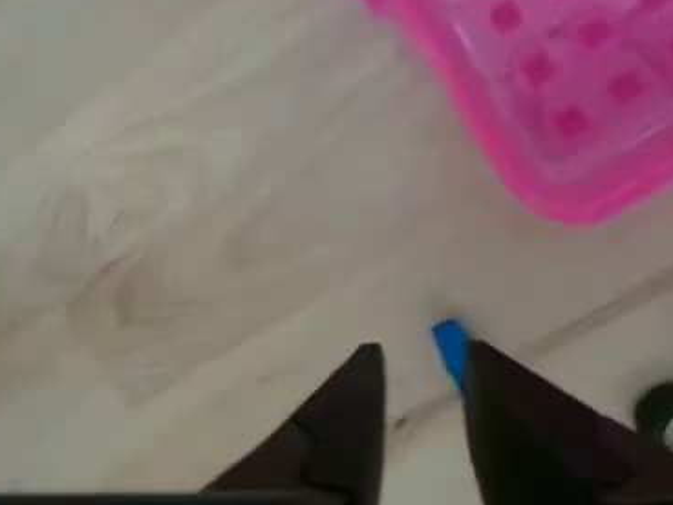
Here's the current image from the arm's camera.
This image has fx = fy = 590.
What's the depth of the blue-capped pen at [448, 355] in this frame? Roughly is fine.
186 millimeters
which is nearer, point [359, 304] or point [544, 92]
Point [544, 92]
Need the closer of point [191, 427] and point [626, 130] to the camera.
Point [626, 130]
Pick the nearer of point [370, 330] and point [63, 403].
Point [370, 330]
